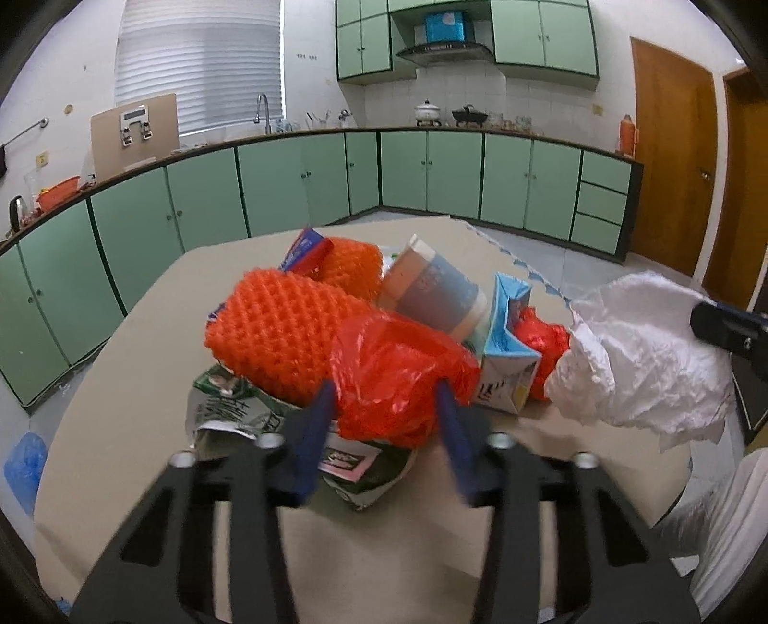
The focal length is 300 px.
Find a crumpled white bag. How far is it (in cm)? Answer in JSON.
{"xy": [639, 360], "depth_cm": 10.2}
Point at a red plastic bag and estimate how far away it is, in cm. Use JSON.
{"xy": [399, 370], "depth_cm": 12.0}
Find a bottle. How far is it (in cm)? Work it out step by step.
Pixel: (432, 293)
Edges: (391, 265), (474, 328)
Span in the image = sqrt((474 - 391)^2 + (328 - 265)^2) = 104 px
Real span ≈ 7.5 cm
Distance from the camera = focal length * real span / span in the image = 300 * 7.5 / 104 = 21.6 cm
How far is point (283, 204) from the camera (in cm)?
172.3
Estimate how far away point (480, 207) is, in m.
2.112
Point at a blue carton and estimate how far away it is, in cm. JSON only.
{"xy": [509, 346], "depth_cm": 17.5}
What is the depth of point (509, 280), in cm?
24.3
